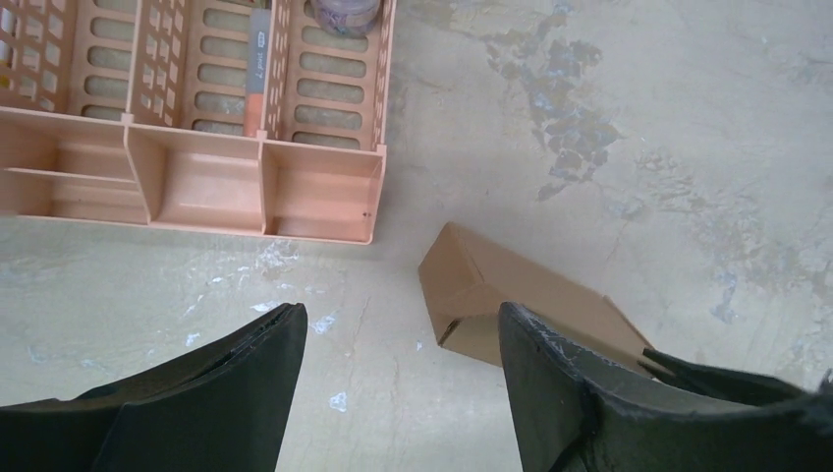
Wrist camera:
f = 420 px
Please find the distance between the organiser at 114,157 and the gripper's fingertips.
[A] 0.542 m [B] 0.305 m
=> B
